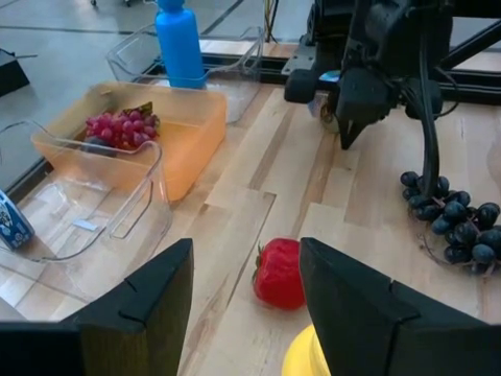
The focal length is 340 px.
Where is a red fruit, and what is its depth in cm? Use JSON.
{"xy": [279, 274], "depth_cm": 30.5}
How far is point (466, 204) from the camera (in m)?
0.356
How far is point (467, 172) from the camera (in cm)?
43.2
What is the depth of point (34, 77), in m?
2.936
